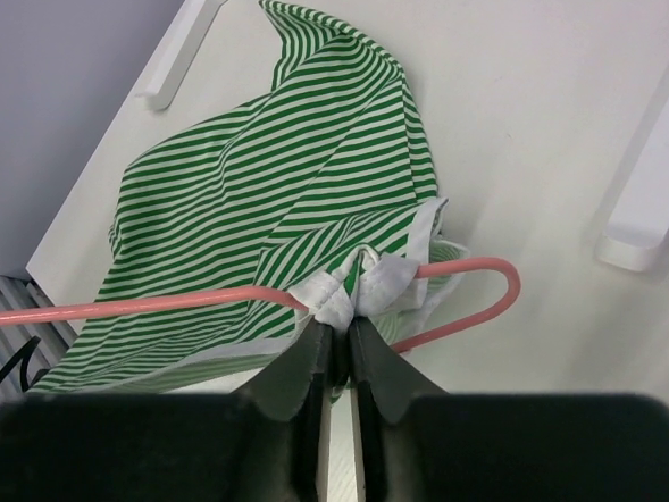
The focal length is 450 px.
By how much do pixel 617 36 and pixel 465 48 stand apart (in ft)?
0.35

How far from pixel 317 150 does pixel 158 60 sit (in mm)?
338

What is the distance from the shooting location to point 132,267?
43.2 centimetres

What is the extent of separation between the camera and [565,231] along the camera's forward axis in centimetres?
27.5

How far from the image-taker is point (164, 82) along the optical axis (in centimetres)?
52.7

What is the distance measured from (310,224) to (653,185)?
0.751ft

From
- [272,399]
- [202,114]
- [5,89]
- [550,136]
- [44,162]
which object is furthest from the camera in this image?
[44,162]

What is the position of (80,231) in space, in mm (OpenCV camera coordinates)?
(-314, -24, 553)

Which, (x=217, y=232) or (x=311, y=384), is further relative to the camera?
(x=217, y=232)

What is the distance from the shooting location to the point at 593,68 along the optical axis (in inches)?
11.76

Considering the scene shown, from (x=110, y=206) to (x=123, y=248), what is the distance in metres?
0.13

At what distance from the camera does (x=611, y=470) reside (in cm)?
3.0

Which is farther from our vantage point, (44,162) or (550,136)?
(44,162)

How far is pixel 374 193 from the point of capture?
343 mm

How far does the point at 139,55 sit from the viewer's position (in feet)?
2.06

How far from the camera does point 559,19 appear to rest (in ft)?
1.06

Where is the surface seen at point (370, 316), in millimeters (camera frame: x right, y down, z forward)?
(12, 21, 140)

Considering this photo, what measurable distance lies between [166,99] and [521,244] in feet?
1.45

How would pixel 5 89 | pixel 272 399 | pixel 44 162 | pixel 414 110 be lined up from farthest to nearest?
pixel 44 162 > pixel 5 89 > pixel 414 110 > pixel 272 399

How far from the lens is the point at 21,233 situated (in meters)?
0.62

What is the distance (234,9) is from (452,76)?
31.7cm

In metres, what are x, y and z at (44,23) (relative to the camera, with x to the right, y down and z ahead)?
(-0.345, -0.271, 0.539)

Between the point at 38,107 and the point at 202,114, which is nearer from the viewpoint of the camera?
the point at 202,114
